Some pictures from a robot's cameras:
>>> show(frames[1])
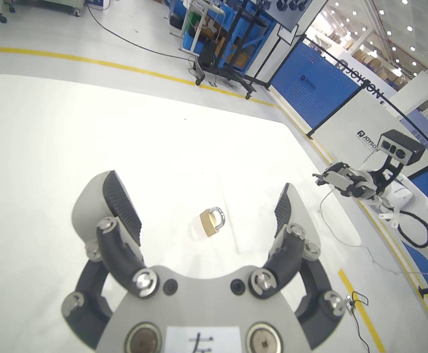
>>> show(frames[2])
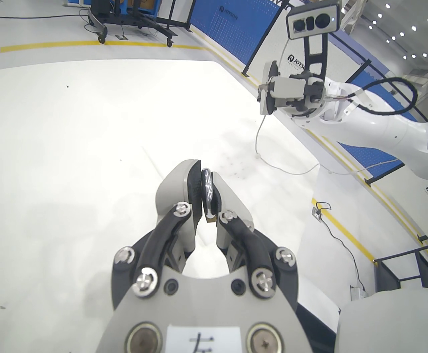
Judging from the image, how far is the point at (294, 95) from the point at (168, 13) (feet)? 11.8
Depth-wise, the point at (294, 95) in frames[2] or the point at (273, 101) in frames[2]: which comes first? point at (294, 95) in frames[2]
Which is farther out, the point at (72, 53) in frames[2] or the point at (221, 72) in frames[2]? point at (72, 53) in frames[2]
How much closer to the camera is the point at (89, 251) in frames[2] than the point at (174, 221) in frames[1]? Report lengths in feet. 0.4
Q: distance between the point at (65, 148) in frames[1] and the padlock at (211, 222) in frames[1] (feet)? 0.9
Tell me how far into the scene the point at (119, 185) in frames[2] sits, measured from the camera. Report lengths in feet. 0.7
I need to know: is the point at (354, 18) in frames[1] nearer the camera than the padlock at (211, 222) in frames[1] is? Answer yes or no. No.
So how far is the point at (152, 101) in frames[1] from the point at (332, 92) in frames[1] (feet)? 11.0
